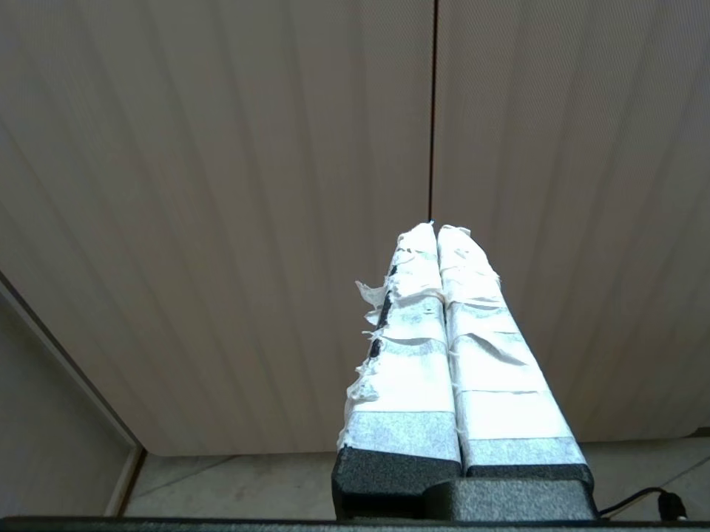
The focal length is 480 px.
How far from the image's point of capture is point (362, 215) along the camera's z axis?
412 millimetres

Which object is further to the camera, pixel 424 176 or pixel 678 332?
pixel 678 332

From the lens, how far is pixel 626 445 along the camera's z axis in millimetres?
751

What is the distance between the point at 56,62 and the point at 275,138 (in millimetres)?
147

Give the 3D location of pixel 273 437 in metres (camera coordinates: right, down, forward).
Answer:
(-0.114, 0.241, 0.684)

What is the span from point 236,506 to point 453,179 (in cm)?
61.3

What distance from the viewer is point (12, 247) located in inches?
17.82

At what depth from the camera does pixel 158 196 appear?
1.328ft

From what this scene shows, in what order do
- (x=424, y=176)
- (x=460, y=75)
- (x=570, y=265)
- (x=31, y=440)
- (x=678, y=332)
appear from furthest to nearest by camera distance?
(x=31, y=440), (x=678, y=332), (x=570, y=265), (x=424, y=176), (x=460, y=75)

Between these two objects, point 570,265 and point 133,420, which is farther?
point 133,420

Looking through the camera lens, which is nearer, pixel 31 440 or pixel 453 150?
pixel 453 150

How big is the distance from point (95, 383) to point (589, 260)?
1.891ft

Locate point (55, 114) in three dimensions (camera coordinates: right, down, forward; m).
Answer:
(-0.212, -0.108, 0.359)

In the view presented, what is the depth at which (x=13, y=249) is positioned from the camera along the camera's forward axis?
0.45 meters

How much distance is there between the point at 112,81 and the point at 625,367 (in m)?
0.60

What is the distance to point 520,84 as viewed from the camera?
33.1 cm

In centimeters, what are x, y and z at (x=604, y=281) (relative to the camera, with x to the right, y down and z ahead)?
(25.0, 1.6, 46.2)

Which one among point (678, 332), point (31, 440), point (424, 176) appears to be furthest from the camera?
point (31, 440)

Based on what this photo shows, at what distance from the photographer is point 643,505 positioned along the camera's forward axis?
681mm

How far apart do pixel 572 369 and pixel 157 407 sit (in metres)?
0.53

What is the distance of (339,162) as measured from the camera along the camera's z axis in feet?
1.24

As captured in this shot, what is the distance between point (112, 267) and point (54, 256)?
0.160 ft

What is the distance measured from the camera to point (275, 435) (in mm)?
680
